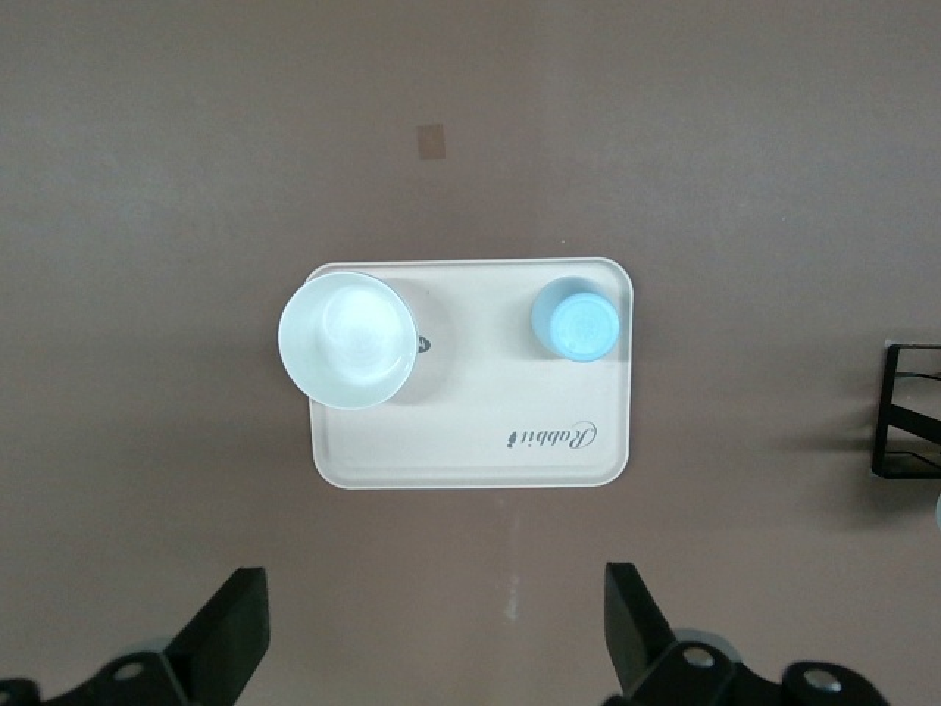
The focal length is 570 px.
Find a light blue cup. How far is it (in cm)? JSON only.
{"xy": [577, 324], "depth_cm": 45.2}
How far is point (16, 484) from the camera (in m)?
0.583
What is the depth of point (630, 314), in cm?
53.2
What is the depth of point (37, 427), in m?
0.571
